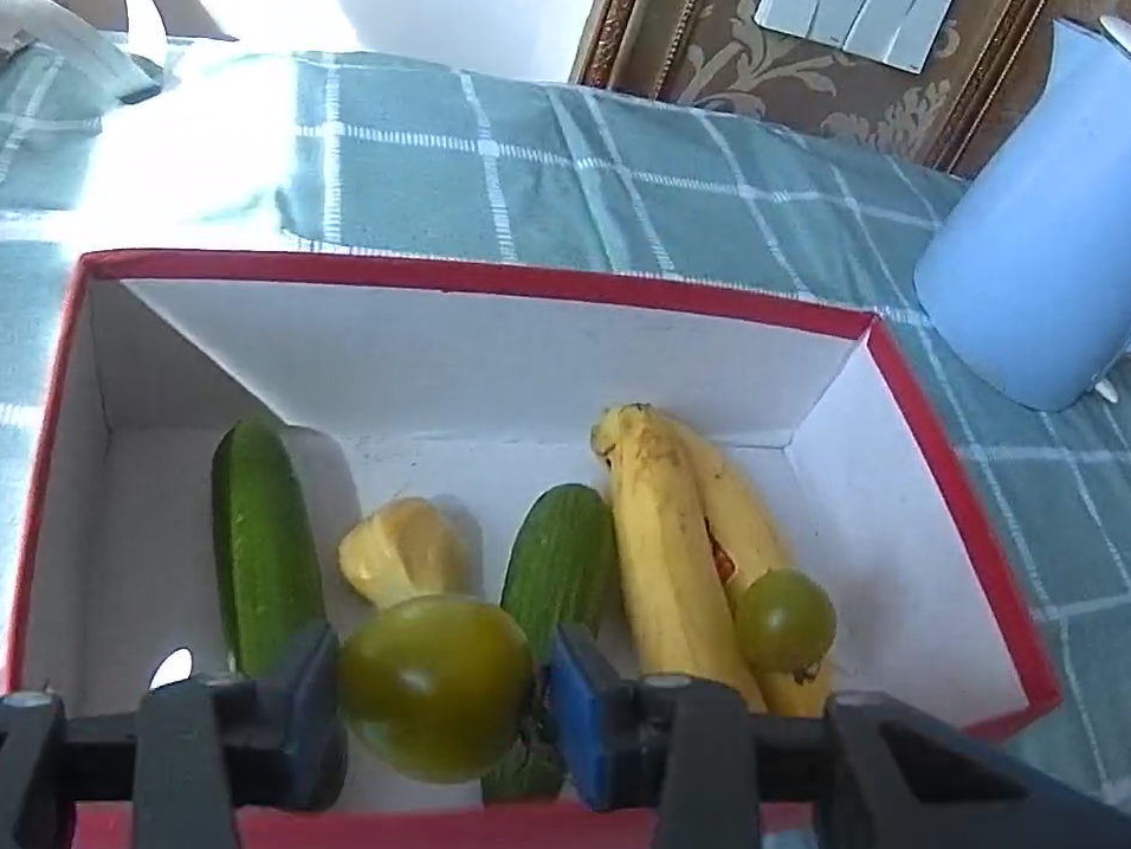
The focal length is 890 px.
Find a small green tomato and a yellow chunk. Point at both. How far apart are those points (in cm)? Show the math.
Small green tomato: pixel (786, 619), depth ≈ 27.2 cm
Yellow chunk: pixel (401, 552), depth ≈ 28.7 cm
Difference in the image plane ≈ 12.9 cm
Depth difference = 28.7 − 27.2 = 1.5 cm
Distance = √(difference in the image plane² + depth difference²) = √(12.9² + 1.5²) = 13.0 cm
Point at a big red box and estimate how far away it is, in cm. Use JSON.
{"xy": [939, 493], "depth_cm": 29.3}
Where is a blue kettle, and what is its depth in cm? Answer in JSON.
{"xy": [1081, 232], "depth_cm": 40.6}
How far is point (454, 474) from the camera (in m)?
0.350
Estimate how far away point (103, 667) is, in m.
0.270
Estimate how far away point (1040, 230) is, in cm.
42.5
